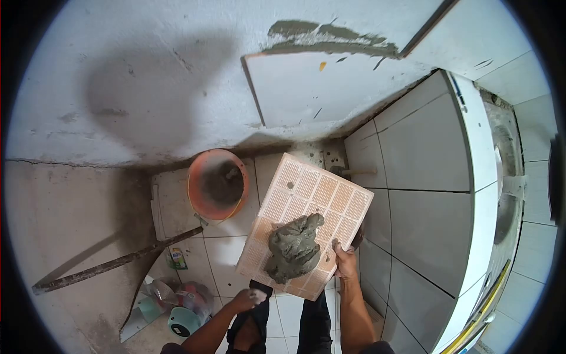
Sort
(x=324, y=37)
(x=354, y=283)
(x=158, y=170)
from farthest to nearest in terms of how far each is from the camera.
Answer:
(x=158, y=170), (x=354, y=283), (x=324, y=37)

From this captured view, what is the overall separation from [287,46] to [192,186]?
71.9 cm

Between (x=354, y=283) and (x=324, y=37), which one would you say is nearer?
(x=324, y=37)

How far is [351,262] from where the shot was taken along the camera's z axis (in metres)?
0.40

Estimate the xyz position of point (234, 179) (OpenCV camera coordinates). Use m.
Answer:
(-0.249, 0.006, 0.892)

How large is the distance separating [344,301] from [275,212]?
303 millimetres

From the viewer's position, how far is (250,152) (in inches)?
34.64

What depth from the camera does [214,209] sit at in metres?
0.84

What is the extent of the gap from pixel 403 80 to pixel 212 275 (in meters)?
1.22

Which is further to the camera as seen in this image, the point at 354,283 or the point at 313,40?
the point at 354,283

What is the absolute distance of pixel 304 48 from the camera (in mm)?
201

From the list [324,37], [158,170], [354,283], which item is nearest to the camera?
[324,37]

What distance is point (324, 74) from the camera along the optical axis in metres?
0.27

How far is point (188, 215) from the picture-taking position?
3.068ft

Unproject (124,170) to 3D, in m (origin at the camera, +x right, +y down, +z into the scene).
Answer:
(-0.835, -0.043, 0.678)

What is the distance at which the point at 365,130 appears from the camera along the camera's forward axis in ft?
2.11

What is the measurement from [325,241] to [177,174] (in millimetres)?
880

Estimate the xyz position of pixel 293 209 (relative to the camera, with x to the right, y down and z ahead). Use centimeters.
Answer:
(2.1, 7.3, 43.2)

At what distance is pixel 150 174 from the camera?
34.84 inches

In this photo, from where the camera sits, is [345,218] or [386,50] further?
[345,218]

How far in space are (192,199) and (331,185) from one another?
615 mm

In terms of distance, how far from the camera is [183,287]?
81.4 cm

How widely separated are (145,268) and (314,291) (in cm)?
81.6
